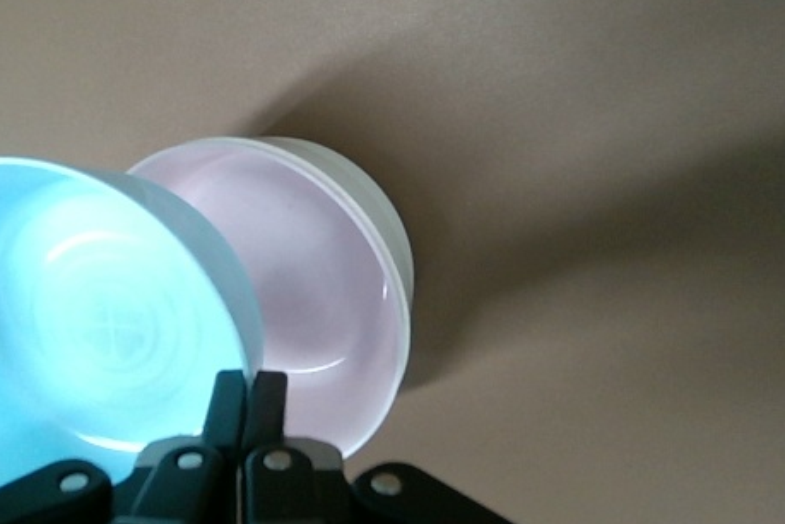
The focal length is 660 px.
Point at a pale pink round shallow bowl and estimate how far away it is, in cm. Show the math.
Pixel: (303, 271)
Endpoints: (230, 138), (393, 402)
Size in pixels = √((393 - 230)² + (402 - 138)²) = 310 px
Real size ≈ 10.8 cm
Depth = focal length · real size / size in pixels = 660 · 10.8 / 310 = 23.0 cm
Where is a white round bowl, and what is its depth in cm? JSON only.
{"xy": [389, 228], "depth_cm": 22.4}
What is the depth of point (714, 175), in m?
0.20
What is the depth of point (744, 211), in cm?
19.4
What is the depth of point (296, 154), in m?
0.23
